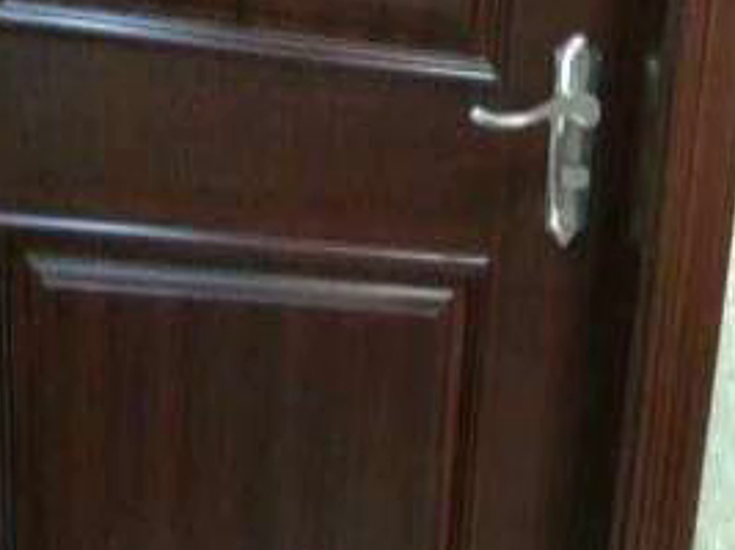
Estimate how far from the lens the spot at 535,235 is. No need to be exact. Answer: 87 centimeters
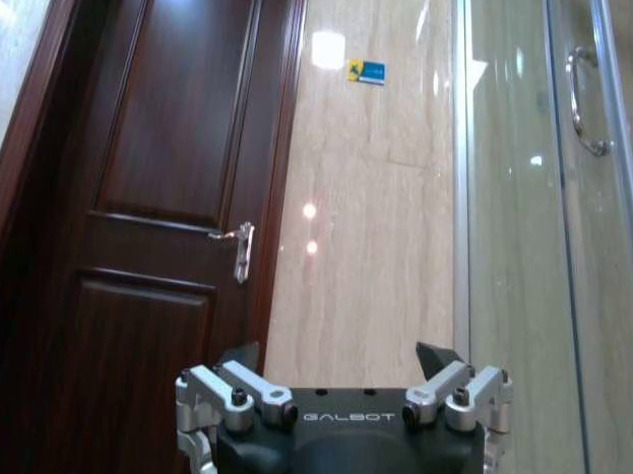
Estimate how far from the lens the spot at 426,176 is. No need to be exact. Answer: 102 centimeters
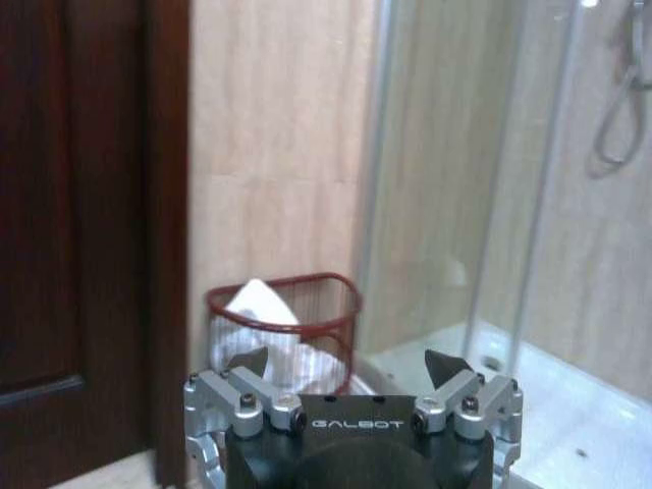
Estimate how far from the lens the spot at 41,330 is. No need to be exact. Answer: 71 centimeters
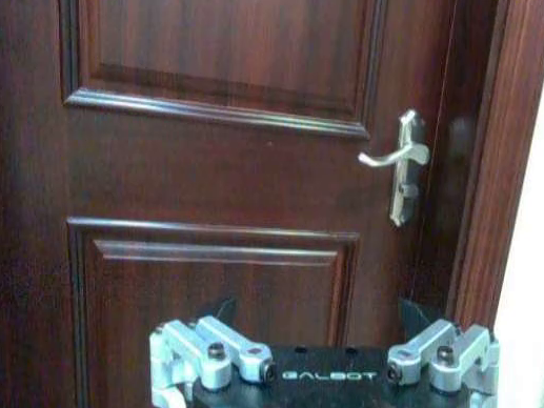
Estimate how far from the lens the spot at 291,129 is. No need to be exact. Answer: 54 centimeters
